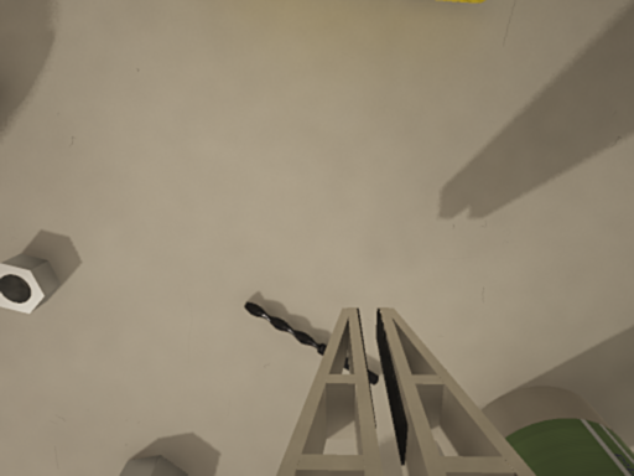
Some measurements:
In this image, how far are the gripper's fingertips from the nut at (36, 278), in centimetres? Close to 10.5 cm.
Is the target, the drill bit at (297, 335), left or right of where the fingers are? Left, that's it.
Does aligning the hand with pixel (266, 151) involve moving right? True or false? False
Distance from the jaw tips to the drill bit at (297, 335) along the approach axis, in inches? 0.9 in.
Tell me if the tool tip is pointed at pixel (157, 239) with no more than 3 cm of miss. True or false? False
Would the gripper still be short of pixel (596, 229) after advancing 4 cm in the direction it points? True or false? False
